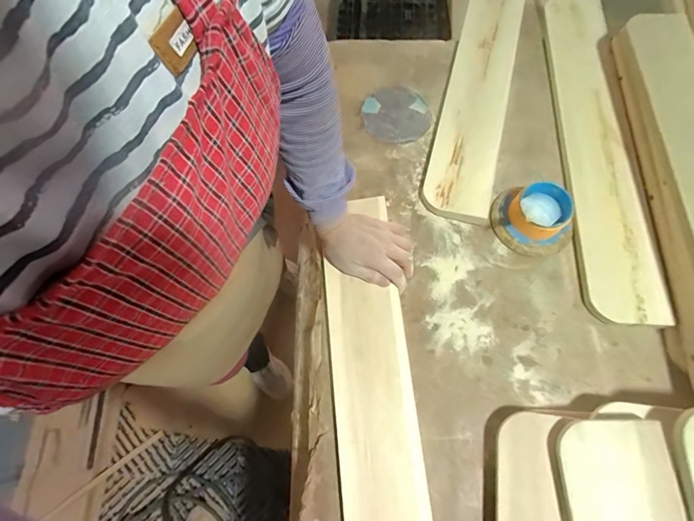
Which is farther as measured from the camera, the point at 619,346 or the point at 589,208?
the point at 589,208

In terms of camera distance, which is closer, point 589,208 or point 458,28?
point 589,208

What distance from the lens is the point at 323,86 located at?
34.0 centimetres

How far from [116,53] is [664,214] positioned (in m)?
0.633

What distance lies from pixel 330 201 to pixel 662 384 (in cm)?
48.1

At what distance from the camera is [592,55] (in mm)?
649

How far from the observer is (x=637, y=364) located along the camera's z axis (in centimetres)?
48.0

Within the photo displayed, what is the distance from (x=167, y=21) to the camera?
16.8cm

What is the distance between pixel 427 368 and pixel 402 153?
336mm

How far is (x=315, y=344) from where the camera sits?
0.514m

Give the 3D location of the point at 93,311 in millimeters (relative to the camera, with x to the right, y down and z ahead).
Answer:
(-118, 24, 171)

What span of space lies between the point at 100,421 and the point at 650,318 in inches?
57.97

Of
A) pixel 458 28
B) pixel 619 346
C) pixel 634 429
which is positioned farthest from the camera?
pixel 458 28

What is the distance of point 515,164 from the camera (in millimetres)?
584

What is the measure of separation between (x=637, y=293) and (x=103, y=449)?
1.456 metres

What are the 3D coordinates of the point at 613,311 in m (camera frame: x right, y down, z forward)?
(0.355, 0.067, 0.492)

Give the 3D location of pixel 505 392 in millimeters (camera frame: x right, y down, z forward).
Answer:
(204, 169, 473)

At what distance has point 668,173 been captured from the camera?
0.505m

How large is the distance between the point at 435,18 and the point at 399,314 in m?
1.488

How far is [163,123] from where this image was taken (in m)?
0.183

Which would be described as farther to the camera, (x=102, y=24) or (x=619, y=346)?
(x=619, y=346)

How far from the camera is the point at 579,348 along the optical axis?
1.606ft

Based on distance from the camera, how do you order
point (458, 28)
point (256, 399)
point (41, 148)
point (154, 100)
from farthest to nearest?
point (458, 28) > point (256, 399) > point (154, 100) > point (41, 148)
